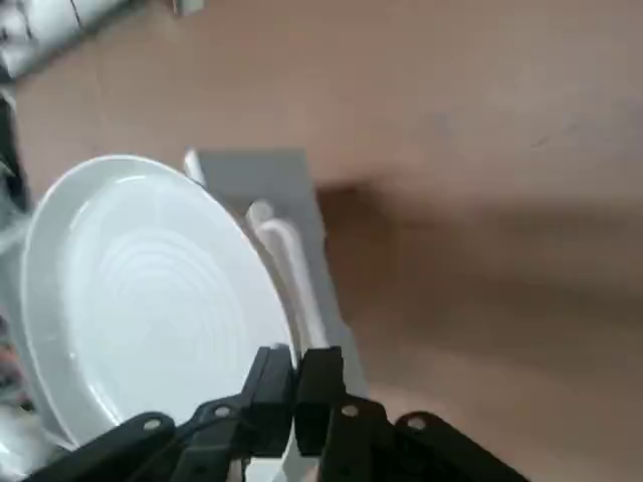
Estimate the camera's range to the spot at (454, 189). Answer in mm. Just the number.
500
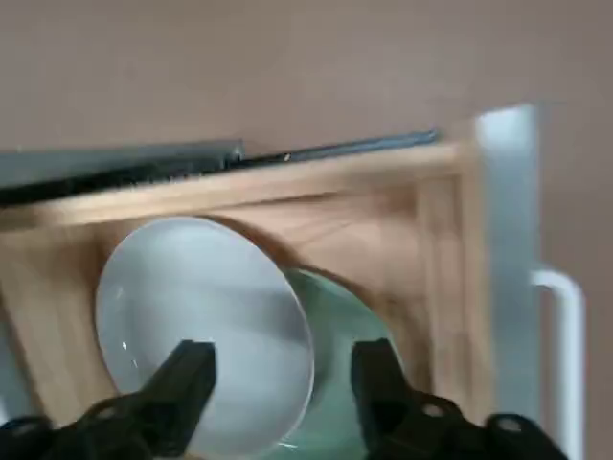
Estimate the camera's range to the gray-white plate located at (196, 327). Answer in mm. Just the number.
304
